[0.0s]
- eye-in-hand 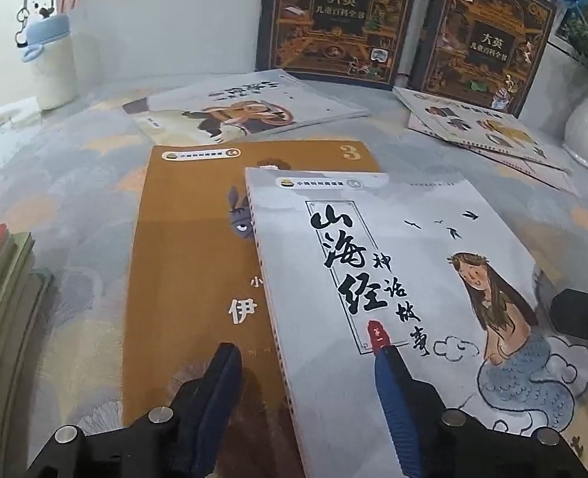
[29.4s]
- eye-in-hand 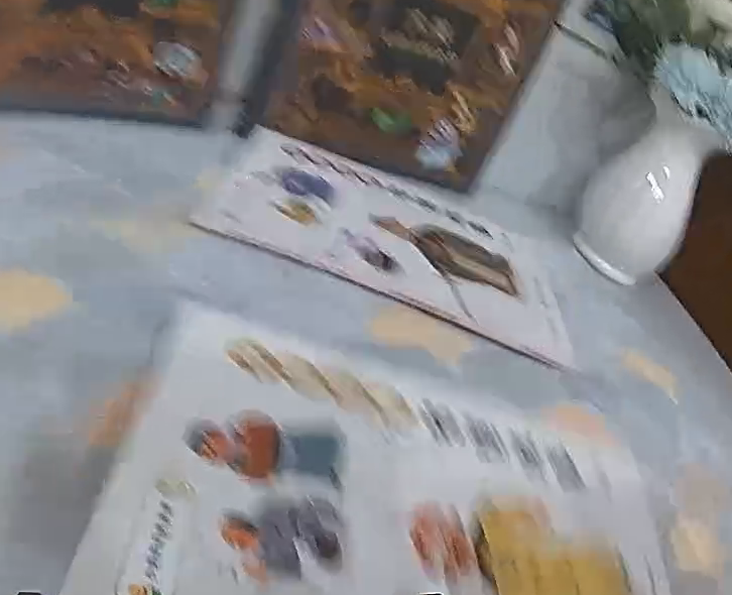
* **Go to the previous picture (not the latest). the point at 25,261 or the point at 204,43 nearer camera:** the point at 25,261
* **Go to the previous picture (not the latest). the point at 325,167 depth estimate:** 0.230 meters
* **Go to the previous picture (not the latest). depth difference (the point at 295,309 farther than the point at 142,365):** 0.022 meters
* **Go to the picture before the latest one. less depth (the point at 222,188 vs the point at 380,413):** the point at 380,413
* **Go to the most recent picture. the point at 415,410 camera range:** 0.254 meters
